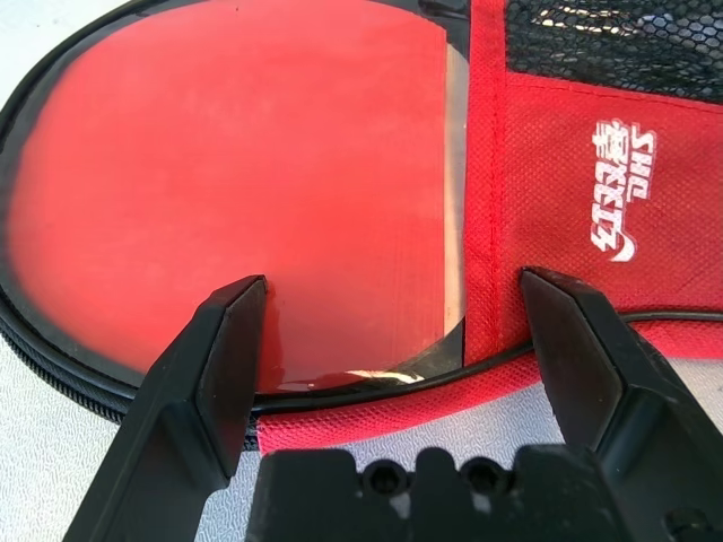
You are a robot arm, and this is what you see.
Pixel [630, 434] and pixel [114, 189]: which is further from the camera?
pixel [114, 189]
What's the camera's distance to the ping-pong paddle located at [226, 192]? Answer in cm.
14 centimetres
Which is farther from the spot the photo was taken from, pixel [383, 178] or pixel [646, 383]?
pixel [383, 178]
Pixel [664, 409] or pixel [147, 273]: which one is nearer the camera?
pixel [664, 409]
Give me the depth of pixel [488, 98]. Answer in cm.
14 centimetres
Distance of the ping-pong paddle located at [226, 192] relative to pixel [664, 409]? Answer in cm.
12 centimetres
Report the point-to-point distance between pixel [383, 178] and pixel [114, 189]. Answer in cm.
9 centimetres
Estimate how far pixel [646, 383] lies from pixel [147, 273] in the physical scene. Answer in cm.
13 centimetres
